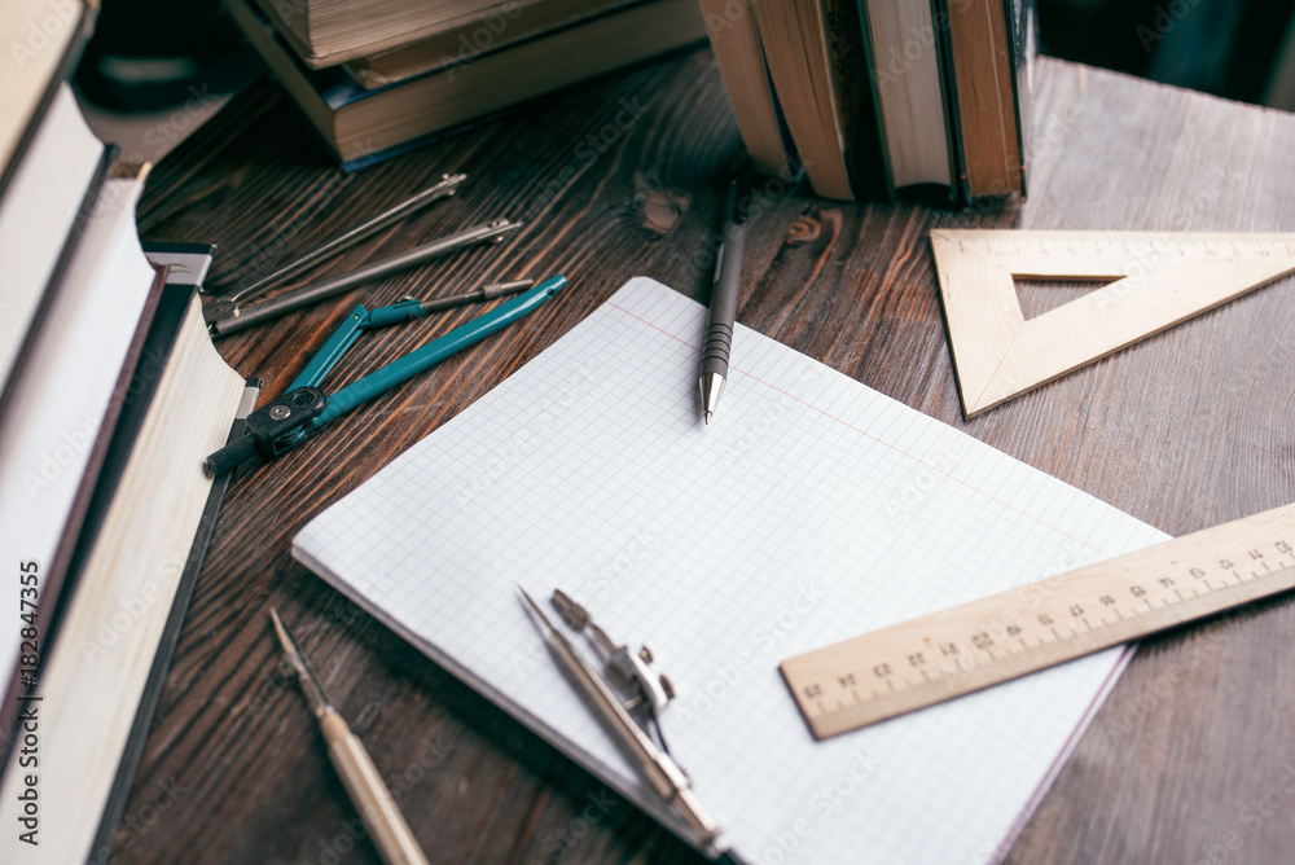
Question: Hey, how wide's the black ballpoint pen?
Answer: 9 mm.

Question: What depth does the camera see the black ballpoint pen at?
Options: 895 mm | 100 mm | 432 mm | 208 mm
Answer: 432 mm

